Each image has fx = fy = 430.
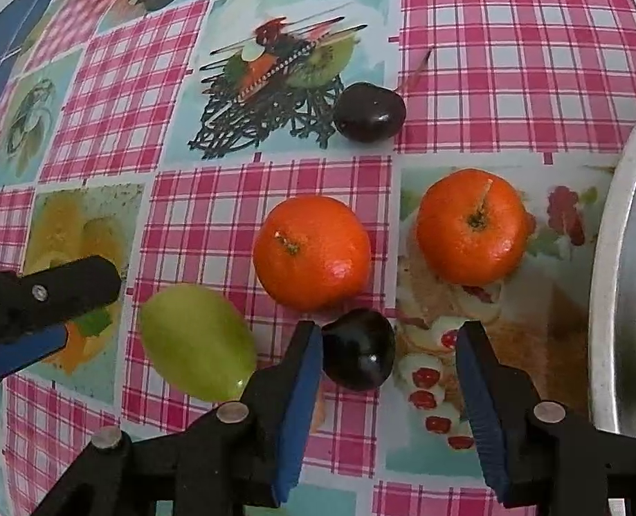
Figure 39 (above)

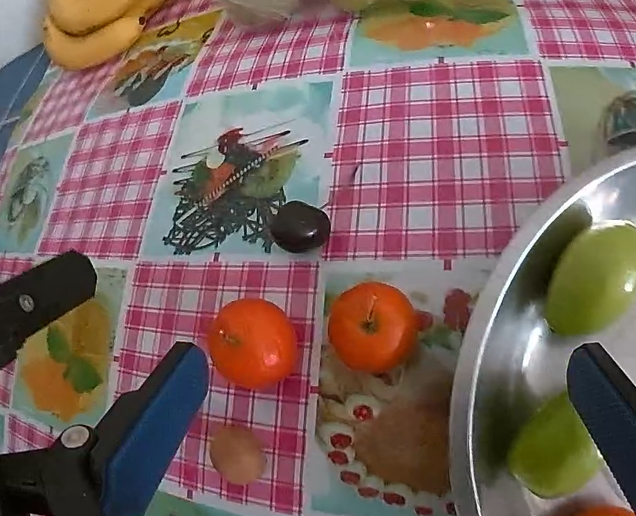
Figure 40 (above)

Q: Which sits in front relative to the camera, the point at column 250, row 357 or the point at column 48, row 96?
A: point at column 250, row 357
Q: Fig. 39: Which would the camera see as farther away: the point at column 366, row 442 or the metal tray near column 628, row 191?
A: point at column 366, row 442
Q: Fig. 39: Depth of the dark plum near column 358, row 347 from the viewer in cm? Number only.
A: 13.3
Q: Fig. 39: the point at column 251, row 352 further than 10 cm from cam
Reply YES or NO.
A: YES
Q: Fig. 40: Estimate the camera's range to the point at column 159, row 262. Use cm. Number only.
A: 24.9
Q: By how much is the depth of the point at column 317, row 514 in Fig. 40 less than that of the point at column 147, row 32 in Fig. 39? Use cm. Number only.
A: 8.1
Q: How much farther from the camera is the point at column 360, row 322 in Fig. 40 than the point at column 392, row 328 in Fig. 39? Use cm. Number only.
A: 2.4
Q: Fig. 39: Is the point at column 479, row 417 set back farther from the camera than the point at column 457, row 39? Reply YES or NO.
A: NO
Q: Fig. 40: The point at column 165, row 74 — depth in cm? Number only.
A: 31.9
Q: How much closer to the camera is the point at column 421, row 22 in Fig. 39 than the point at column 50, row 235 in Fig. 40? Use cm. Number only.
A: 12.2
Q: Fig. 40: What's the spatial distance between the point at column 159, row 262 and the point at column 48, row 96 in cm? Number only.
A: 33.0
